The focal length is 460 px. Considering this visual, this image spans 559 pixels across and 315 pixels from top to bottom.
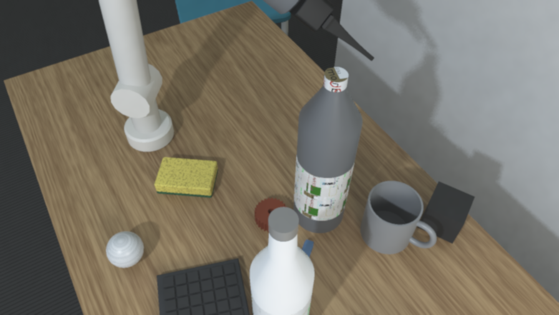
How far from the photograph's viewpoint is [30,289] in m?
1.583

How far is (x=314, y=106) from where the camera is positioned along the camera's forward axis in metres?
0.608

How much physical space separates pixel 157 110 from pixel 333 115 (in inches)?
16.16

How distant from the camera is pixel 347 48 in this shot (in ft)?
5.001

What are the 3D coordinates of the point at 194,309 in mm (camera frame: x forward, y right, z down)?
(686, -125, 225)

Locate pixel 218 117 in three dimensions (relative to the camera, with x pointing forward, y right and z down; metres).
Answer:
(0.964, -0.128, -0.084)

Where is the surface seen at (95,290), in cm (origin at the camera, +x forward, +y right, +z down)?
(72.1, -28.6, 20.7)

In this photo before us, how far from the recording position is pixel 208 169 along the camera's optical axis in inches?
33.15

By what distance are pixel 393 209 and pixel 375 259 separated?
0.098 metres

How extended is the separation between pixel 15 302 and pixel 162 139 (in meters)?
1.071

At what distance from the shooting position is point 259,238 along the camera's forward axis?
0.783 meters

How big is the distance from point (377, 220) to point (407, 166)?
21.2 cm

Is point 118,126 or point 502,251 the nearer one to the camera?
point 502,251

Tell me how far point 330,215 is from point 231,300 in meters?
0.204

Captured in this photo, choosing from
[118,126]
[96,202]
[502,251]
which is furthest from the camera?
[118,126]

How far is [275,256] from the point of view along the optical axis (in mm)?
485

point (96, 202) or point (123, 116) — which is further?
point (123, 116)

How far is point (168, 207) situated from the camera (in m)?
0.820

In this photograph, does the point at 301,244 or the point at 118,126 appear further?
the point at 118,126

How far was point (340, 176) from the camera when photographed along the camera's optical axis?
674 mm

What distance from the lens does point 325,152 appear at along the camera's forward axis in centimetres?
62.8

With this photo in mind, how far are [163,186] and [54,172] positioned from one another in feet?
0.732

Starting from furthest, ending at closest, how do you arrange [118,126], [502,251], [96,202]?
[118,126]
[96,202]
[502,251]
